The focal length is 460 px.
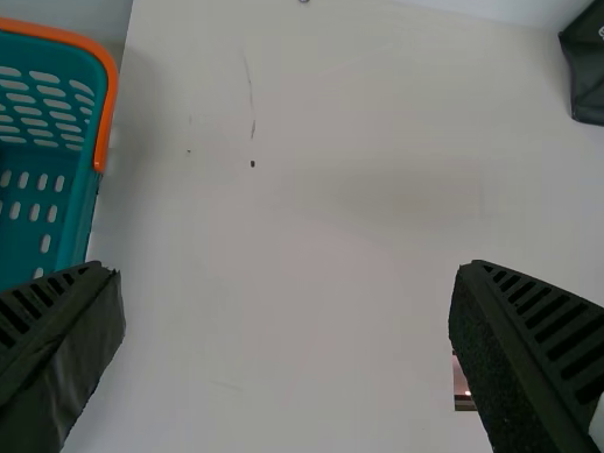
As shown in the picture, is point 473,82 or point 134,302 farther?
point 473,82

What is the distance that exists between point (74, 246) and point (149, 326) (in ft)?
0.284

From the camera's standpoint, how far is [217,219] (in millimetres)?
402

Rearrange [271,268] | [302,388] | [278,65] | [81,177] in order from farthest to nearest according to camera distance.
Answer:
[278,65] > [271,268] > [302,388] > [81,177]

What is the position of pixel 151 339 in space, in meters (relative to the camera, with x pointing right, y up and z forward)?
(-0.119, -0.090, 0.362)

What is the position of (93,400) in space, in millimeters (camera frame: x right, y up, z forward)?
(-156, -130, 341)

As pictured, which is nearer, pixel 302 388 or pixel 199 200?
pixel 302 388

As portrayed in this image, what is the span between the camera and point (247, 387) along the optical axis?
1.185 ft

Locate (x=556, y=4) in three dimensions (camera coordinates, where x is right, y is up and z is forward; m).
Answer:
(0.291, 0.254, 0.507)

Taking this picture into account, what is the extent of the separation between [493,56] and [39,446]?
0.565 m

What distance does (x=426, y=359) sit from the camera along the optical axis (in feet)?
1.286

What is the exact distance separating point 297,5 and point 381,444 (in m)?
0.442

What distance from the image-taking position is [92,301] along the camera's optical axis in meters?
0.098

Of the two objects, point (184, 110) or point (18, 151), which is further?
point (18, 151)

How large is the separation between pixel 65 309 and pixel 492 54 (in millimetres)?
548

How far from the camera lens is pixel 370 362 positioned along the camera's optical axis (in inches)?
15.09

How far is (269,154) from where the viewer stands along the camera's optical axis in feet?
1.414

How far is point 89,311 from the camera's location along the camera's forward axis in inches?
3.75

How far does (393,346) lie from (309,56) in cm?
30.2

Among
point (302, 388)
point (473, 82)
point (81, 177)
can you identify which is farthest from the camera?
point (473, 82)

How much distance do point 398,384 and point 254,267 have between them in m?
0.158

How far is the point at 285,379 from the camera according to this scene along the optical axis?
36.8cm

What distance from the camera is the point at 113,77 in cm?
36.1
